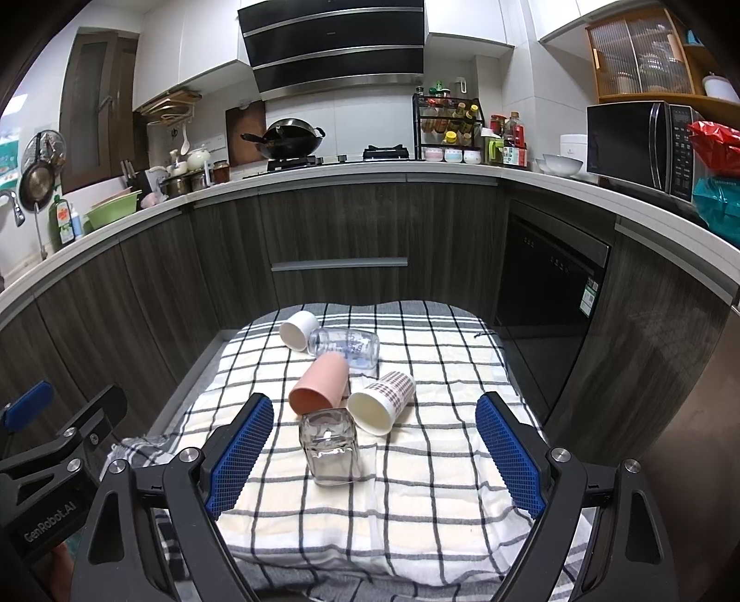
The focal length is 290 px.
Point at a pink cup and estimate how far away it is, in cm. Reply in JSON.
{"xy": [319, 386], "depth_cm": 39.4}
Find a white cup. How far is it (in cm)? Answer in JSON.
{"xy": [298, 330], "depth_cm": 55.0}
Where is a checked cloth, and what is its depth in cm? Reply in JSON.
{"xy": [416, 486], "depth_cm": 31.7}
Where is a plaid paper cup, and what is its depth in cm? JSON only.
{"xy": [382, 401], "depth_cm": 36.7}
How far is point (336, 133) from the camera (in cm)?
136.6
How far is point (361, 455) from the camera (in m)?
0.364
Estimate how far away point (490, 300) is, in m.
1.229
